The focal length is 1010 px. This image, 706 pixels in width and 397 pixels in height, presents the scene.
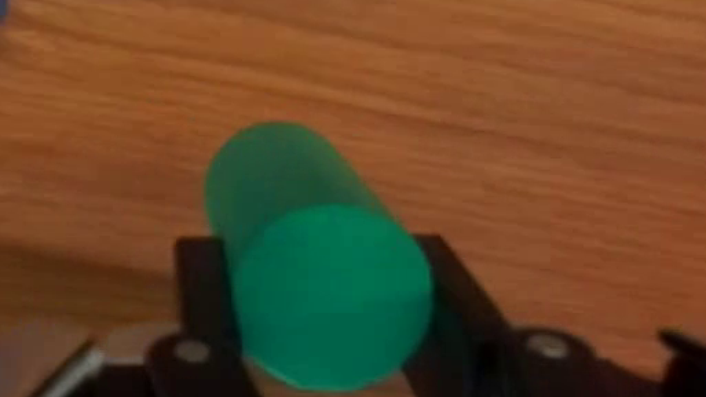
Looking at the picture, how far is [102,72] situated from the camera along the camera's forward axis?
0.786 ft

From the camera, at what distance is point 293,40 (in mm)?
244

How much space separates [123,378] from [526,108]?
0.157 m

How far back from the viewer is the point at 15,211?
0.247 m

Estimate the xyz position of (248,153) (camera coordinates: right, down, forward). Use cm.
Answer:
(-2.0, -0.8, 18.8)

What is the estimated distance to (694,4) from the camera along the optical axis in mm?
255

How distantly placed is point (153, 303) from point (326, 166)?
0.104 m

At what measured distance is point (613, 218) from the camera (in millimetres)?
270

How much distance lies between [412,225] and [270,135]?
0.250 ft

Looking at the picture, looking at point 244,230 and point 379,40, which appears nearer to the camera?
point 244,230

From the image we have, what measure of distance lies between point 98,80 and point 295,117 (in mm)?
49

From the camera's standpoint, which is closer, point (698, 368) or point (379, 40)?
point (698, 368)

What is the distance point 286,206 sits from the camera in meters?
0.148

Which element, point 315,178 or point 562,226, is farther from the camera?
point 562,226

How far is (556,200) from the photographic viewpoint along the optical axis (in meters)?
0.266

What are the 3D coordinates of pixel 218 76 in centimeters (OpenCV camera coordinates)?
(-3.3, -3.0, 24.4)

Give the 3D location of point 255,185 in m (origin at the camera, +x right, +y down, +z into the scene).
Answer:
(-0.016, -0.002, 0.167)

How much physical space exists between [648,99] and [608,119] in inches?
0.40

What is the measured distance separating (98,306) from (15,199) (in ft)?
0.118

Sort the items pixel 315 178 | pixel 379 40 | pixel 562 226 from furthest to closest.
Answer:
pixel 562 226
pixel 379 40
pixel 315 178

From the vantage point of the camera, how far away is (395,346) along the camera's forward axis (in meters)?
0.150

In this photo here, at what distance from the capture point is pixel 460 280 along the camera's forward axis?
0.508ft

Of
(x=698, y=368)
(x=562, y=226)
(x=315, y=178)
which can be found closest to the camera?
(x=698, y=368)
